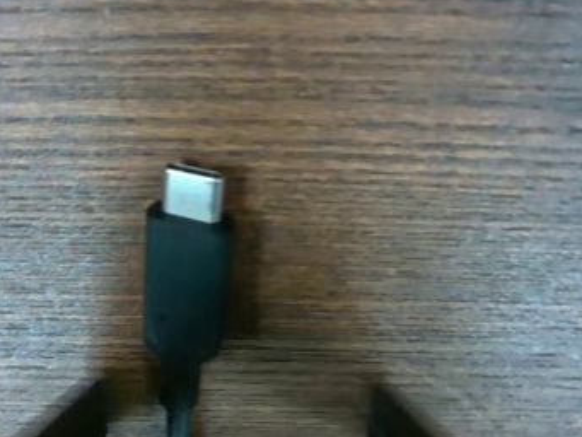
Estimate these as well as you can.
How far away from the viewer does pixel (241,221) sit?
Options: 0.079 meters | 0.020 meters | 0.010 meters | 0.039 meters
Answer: 0.079 meters
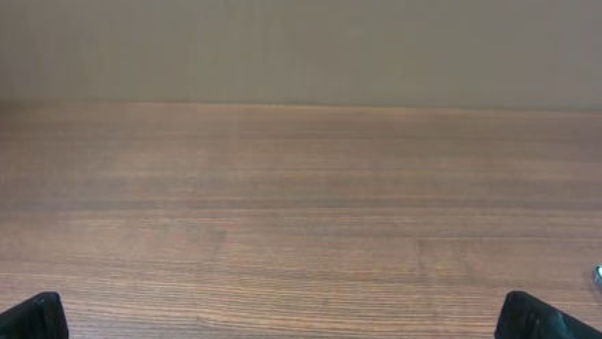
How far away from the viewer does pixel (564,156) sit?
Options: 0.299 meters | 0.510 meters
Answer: 0.510 meters
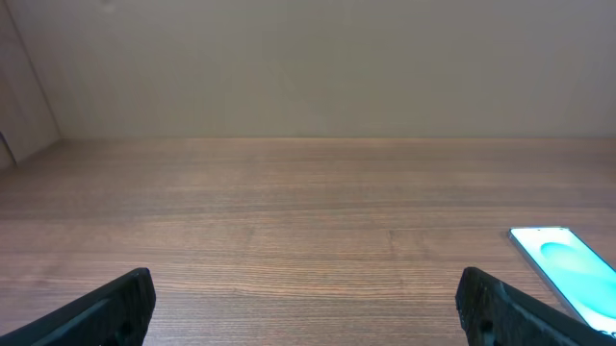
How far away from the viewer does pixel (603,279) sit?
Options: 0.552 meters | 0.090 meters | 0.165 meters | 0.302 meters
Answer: 0.302 meters
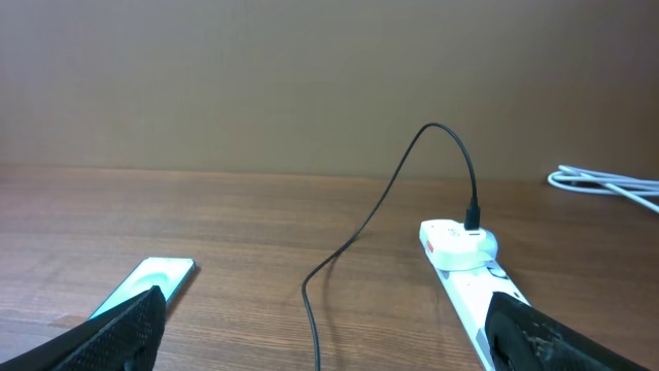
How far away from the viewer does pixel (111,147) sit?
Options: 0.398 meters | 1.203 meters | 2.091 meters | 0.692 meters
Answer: 0.692 meters
